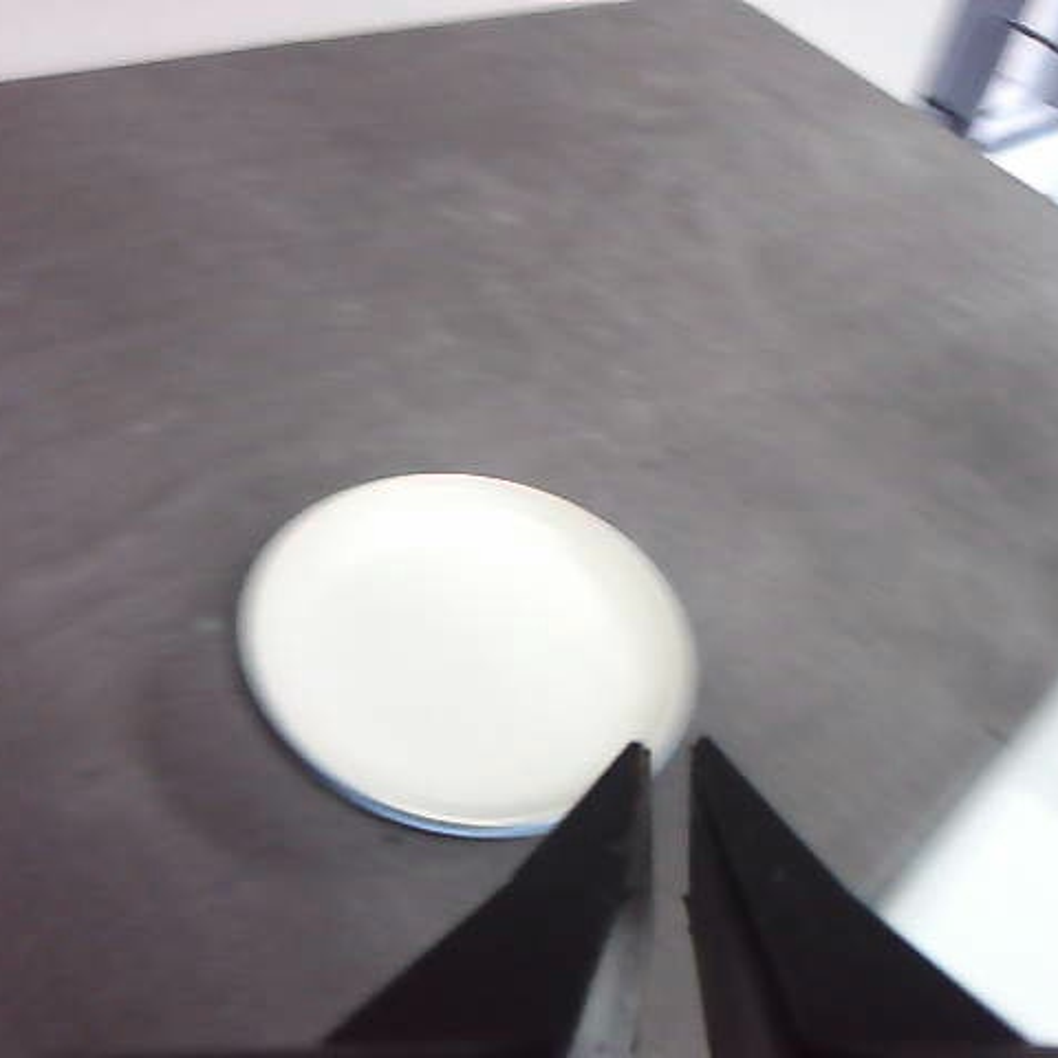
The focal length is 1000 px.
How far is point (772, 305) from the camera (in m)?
0.771
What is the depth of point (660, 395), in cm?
66.5
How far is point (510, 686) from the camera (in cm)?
48.7
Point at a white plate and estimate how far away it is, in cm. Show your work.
Pixel: (457, 640)
Opposite edges: (241, 654), (693, 654)
Size in pixels = 693 − 241 = 452 px
True size ≈ 21.8 cm
Distance = focal length × true size ÷ size in pixels = 1000 × 21.8 ÷ 452 = 48.2 cm
